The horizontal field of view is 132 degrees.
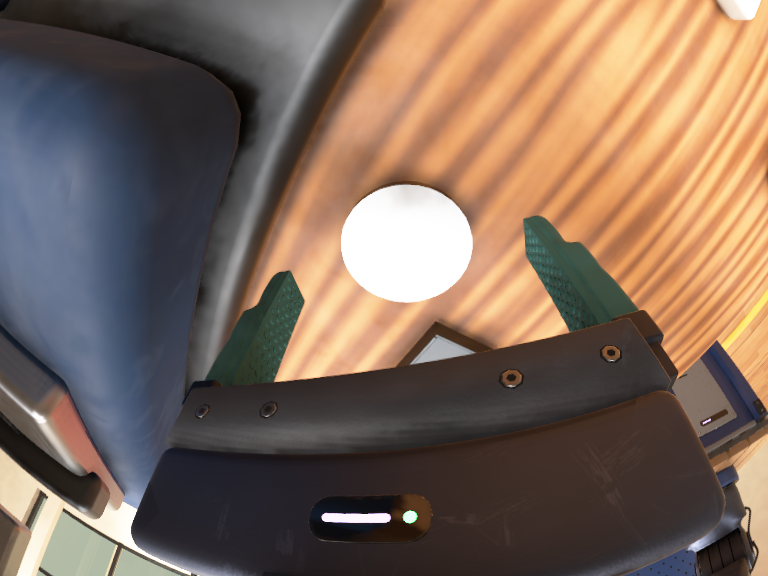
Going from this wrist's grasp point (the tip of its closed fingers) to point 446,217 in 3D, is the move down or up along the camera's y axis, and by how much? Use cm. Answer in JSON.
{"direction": "up", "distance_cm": 2.9}

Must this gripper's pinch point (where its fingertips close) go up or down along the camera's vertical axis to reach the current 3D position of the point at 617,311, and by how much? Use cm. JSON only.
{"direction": "down", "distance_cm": 1.8}

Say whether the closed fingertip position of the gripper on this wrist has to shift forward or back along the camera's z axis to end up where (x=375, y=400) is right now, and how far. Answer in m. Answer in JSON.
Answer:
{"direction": "back", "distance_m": 0.090}

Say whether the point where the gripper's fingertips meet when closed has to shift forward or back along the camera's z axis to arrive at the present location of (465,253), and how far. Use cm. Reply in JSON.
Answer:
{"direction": "forward", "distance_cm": 4.7}

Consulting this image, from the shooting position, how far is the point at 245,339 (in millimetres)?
116

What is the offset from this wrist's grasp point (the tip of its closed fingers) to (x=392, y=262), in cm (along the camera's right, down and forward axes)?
(-0.5, -0.4, 5.4)

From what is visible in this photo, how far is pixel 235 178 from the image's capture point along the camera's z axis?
0.15 m

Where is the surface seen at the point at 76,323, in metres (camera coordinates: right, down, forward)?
(-0.102, 0.012, 0.077)

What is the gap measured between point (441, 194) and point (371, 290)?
3.07 inches

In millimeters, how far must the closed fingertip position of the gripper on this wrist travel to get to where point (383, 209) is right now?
49

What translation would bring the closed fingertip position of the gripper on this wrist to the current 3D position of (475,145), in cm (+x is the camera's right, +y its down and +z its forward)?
(4.1, -6.8, 1.8)

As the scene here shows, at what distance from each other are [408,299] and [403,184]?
78mm

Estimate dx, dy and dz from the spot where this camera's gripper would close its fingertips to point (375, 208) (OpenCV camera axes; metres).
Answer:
(-0.015, -0.033, 0.035)

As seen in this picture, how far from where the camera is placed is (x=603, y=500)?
32mm

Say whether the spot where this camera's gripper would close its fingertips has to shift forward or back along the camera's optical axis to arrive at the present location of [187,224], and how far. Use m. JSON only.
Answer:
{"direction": "back", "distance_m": 0.043}

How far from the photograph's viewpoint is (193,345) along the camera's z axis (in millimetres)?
223

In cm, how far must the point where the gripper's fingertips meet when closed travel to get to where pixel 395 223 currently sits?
4.7

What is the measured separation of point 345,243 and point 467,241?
0.07 metres

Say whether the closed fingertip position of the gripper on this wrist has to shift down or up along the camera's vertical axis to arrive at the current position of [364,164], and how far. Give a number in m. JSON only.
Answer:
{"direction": "up", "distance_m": 0.058}

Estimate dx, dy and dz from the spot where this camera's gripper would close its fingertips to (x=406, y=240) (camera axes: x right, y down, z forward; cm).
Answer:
(0.3, -1.6, 4.5)
